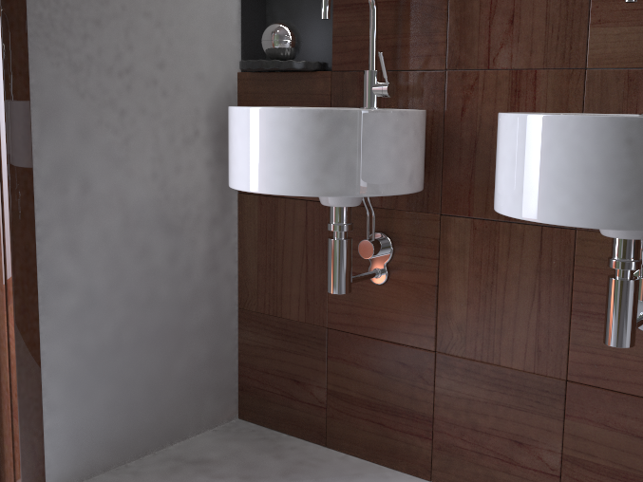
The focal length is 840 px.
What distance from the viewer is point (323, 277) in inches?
83.0

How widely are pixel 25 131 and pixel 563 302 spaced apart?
1162 millimetres

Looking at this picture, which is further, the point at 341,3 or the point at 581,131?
the point at 341,3

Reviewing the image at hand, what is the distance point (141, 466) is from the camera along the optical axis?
2.06 metres

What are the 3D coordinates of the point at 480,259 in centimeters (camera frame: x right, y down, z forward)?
(35, 4, 182)

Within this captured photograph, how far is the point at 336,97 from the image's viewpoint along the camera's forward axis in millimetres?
2017

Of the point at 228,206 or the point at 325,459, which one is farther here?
the point at 228,206

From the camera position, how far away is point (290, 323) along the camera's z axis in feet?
7.21

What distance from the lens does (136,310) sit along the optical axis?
2040 mm

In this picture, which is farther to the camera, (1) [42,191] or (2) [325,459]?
(2) [325,459]

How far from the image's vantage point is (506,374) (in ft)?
5.96

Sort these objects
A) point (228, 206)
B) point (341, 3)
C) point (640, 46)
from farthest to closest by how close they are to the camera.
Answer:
point (228, 206) → point (341, 3) → point (640, 46)

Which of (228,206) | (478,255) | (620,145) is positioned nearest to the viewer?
(620,145)

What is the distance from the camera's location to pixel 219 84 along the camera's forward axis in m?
2.17

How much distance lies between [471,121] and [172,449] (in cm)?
111

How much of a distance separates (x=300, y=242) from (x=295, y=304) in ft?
0.54

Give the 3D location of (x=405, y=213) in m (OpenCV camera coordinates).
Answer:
(0.19, -0.06, 1.93)

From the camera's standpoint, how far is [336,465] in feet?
6.79

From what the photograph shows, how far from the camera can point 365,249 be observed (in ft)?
6.38

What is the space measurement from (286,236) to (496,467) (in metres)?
0.77

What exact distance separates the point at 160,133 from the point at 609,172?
1.16 meters

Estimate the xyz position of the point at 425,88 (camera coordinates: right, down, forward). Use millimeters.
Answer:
(232, -338, 1858)

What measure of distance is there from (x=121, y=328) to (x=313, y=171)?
2.32 ft
